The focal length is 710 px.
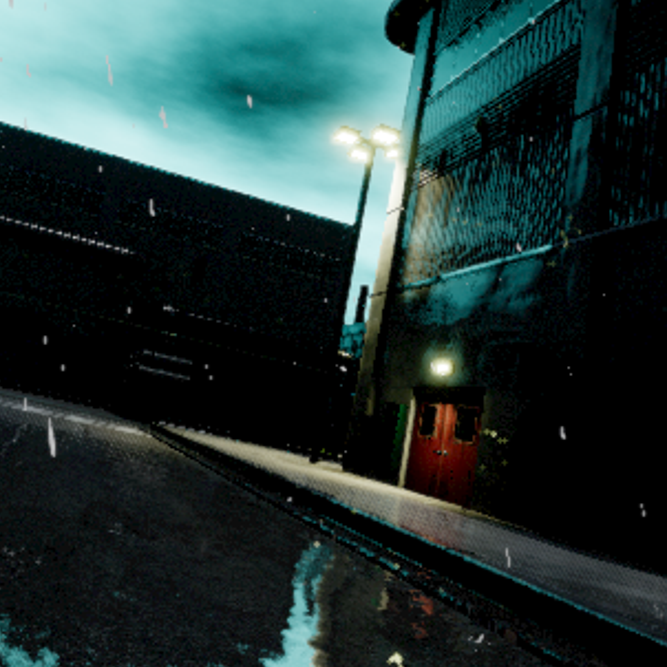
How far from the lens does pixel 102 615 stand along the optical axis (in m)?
3.19

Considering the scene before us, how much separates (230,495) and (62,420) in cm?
1028

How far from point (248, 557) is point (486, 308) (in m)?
11.0

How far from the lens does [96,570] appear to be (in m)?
3.90

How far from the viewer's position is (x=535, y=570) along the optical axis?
21.4ft

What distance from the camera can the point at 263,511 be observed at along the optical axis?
8.58m

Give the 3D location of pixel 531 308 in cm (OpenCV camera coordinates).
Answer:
(367, -61, 1403)

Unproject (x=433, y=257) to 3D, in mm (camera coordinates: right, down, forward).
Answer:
(2444, -2059, 18104)

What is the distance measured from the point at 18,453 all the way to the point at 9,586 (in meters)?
5.69

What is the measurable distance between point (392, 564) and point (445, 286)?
37.9 feet

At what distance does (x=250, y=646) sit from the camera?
3314mm

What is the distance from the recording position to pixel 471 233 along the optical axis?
16.7 metres

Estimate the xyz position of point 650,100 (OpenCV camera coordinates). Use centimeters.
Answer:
(526, -401, 1213)

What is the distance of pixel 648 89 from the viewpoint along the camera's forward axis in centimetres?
1223

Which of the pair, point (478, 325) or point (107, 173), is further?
point (107, 173)

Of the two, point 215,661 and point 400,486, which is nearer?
point 215,661

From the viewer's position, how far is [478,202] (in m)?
16.7

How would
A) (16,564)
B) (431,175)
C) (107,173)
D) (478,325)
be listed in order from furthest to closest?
(107,173) → (431,175) → (478,325) → (16,564)

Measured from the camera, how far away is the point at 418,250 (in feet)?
62.3

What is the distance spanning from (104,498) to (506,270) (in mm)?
10554

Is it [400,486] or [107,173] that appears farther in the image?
[107,173]

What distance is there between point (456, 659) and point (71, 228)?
137 feet

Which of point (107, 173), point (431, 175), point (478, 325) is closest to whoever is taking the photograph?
point (478, 325)
